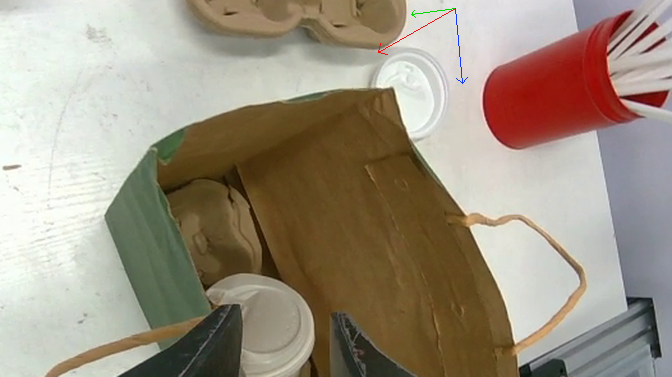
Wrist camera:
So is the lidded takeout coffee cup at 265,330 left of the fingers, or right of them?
left

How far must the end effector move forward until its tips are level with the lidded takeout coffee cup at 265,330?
10.2 cm

